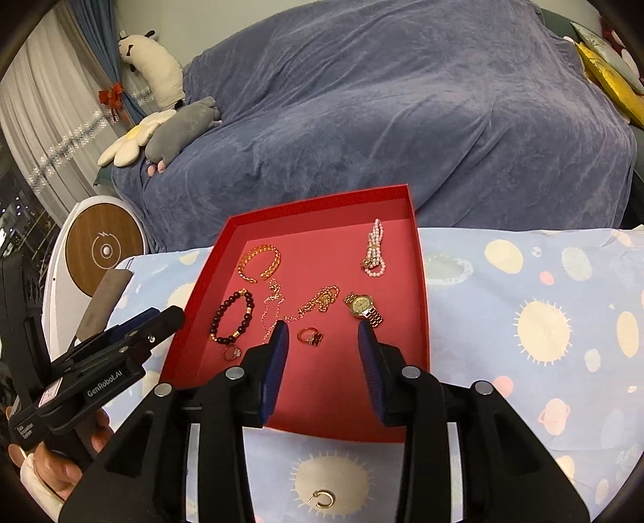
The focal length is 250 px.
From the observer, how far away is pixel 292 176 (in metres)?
0.710

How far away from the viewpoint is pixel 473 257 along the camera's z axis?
226mm

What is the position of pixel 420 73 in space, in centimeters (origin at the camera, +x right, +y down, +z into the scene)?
(35.2, -67.9, 64.9)

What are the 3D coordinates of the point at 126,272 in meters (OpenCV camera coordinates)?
(-0.436, 0.025, 0.424)

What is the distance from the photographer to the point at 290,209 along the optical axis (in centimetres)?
30.2

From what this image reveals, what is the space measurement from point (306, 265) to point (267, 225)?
8.6cm

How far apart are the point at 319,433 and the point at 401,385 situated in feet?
0.448

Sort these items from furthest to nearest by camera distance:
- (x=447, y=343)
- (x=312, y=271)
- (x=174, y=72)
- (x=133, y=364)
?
(x=174, y=72), (x=312, y=271), (x=447, y=343), (x=133, y=364)

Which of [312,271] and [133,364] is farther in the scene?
[312,271]

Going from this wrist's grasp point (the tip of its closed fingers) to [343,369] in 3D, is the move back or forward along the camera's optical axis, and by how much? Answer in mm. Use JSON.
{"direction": "forward", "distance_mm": 71}

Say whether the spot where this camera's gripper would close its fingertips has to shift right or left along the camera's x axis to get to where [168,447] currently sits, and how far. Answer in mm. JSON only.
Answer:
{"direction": "left", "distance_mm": 44}

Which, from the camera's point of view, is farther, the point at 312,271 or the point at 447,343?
the point at 312,271

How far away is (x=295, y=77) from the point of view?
0.821 metres

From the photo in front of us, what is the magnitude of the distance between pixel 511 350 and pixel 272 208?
306 mm

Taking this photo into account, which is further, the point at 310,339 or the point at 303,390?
the point at 310,339

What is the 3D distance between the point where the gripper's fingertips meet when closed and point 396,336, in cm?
10.2

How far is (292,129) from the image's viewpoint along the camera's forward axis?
0.655 meters

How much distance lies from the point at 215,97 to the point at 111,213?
0.818 metres

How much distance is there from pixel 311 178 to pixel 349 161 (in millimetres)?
125

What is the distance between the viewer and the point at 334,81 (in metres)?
0.776

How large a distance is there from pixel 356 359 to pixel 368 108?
0.641m

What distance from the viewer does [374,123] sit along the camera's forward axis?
0.564 meters

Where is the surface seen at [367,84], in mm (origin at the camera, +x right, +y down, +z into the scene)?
(160, -631, 712)

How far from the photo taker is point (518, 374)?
0.140m

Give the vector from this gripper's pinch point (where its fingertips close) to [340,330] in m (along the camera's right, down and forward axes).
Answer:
(0.016, 0.028, 0.096)

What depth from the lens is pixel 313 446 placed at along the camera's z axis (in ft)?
0.525

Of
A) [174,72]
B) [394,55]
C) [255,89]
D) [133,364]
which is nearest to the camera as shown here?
[133,364]
